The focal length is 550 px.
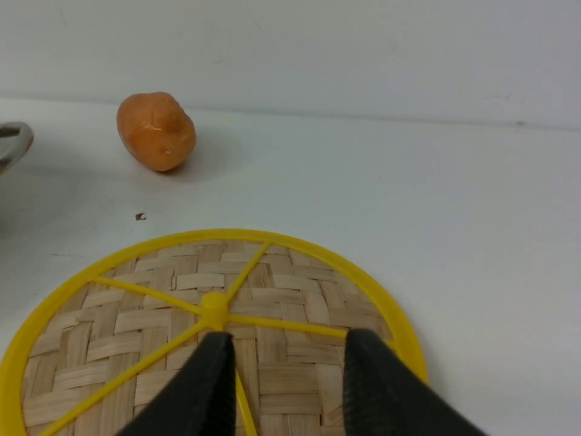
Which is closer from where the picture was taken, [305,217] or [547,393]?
[547,393]

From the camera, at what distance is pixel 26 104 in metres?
0.602

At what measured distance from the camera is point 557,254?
404 mm

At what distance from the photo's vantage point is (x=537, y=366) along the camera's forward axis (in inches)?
12.48

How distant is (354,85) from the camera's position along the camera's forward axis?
57.6 centimetres

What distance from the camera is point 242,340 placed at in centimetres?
28.2

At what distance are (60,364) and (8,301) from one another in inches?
3.77

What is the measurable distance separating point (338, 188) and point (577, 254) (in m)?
0.186

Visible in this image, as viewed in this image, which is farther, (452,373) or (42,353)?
(452,373)

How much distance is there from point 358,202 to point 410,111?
0.181 metres

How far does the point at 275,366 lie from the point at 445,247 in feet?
0.618

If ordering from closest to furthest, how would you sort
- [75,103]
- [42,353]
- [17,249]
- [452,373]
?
[42,353]
[452,373]
[17,249]
[75,103]

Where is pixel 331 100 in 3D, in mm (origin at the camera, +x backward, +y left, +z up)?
(-589, -43, 125)

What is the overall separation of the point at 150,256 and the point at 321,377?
0.148 metres

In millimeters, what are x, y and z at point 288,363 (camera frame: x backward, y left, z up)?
(-273, 1, -73)

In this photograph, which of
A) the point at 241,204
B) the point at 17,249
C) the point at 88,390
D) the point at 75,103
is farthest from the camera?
the point at 75,103

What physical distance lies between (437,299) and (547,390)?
83 mm

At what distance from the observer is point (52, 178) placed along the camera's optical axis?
1.550 feet

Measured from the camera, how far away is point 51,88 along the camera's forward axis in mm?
614

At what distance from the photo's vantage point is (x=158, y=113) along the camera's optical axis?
44.6 centimetres

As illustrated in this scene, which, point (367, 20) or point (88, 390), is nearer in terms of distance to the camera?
point (88, 390)

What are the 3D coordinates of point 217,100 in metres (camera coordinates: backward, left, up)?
(-0.602, 0.080, 0.128)

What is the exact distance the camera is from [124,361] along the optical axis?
27.1cm
